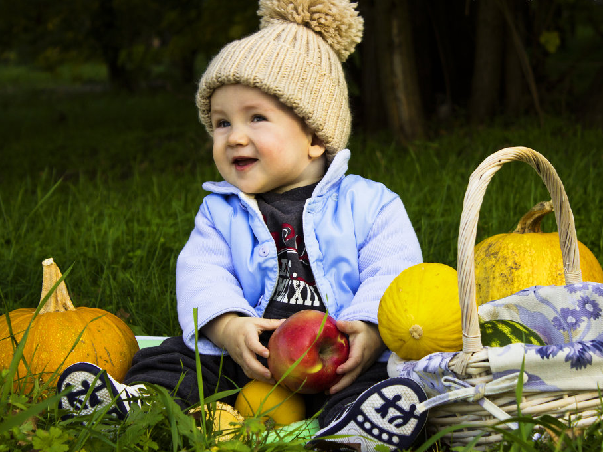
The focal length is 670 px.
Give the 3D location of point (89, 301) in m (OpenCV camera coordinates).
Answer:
(-1.05, 0.37, 3.33)

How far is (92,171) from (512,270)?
580 centimetres

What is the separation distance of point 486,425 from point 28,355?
155 centimetres

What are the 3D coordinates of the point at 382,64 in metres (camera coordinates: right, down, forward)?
(0.81, -1.61, 6.58)

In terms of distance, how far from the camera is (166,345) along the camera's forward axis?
2.42m

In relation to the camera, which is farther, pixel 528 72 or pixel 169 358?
pixel 528 72

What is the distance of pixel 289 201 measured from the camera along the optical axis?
8.76 ft

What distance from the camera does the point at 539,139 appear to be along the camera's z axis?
20.3 feet

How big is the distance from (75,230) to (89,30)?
15394 millimetres

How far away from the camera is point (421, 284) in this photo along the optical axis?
204cm

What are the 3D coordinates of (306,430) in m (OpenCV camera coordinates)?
(0.02, 0.66, 2.15)

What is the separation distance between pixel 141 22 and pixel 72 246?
12634 millimetres

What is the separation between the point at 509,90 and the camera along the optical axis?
24.6 ft

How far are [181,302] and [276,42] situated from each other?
1.07m

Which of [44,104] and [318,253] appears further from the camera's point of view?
[44,104]

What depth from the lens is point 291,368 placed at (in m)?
2.03

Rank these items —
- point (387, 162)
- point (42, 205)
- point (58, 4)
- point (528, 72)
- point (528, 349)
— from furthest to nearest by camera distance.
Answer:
point (58, 4), point (528, 72), point (387, 162), point (42, 205), point (528, 349)

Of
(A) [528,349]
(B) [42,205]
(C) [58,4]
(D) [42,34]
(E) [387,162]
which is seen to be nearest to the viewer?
(A) [528,349]

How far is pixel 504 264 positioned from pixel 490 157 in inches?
32.4

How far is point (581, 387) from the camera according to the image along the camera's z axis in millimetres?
1736

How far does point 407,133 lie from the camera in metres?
6.62

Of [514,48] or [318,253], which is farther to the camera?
[514,48]

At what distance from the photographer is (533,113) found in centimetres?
743
